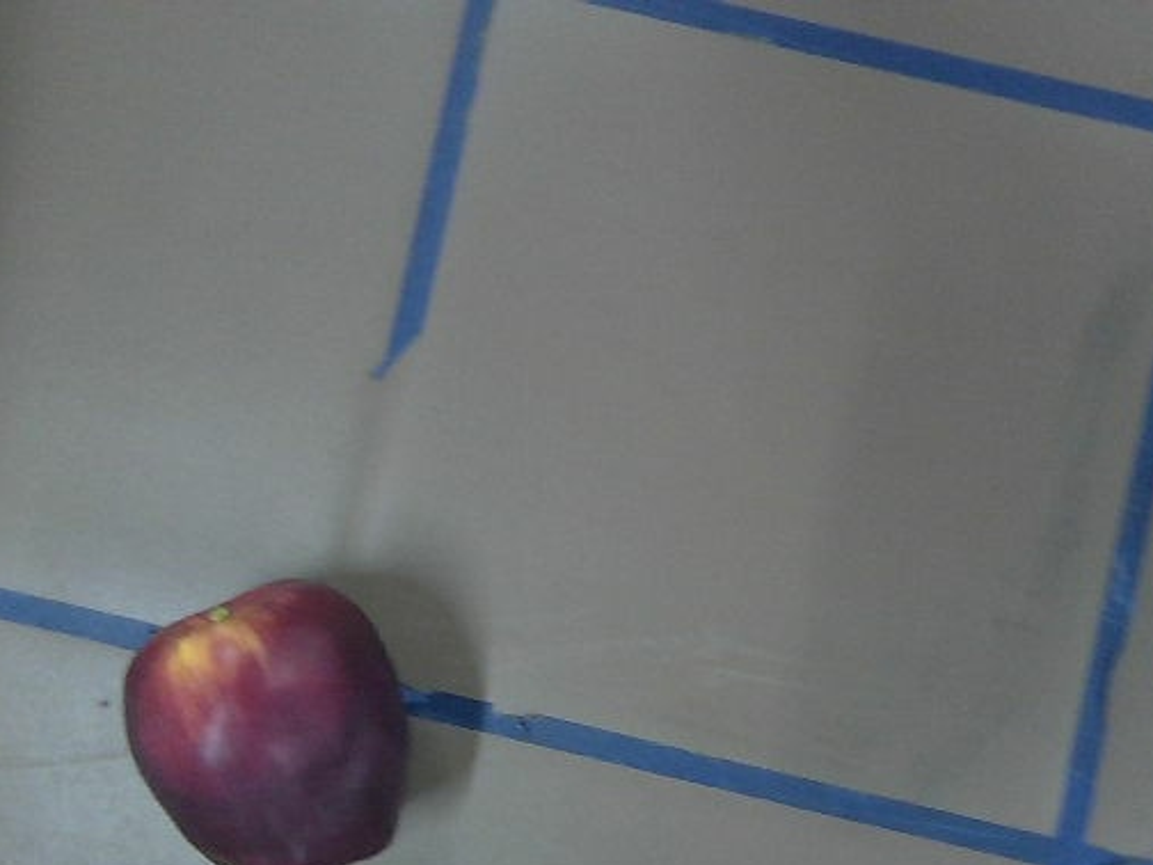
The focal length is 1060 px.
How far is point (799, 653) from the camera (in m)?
0.34
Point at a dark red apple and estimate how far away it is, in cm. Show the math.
Position in the image: (261, 703)
Edge pixels: (151, 787), (399, 687)
Span in pixels = √((399 − 151)² + (787 − 687)²) = 267 px
Physical span ≈ 7.1 cm
Distance = focal length × physical span ÷ span in pixels = 1060 × 7.1 ÷ 267 = 28.2 cm
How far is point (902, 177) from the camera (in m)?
0.34
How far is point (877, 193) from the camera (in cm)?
33.7
